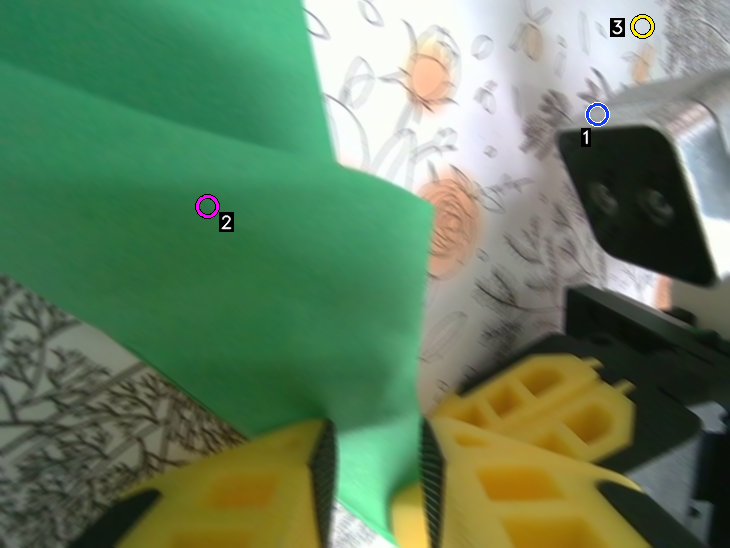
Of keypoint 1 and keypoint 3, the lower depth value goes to keypoint 1.
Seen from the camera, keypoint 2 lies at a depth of 7.1 centimeters.
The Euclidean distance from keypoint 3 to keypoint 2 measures 20.3 centimeters.
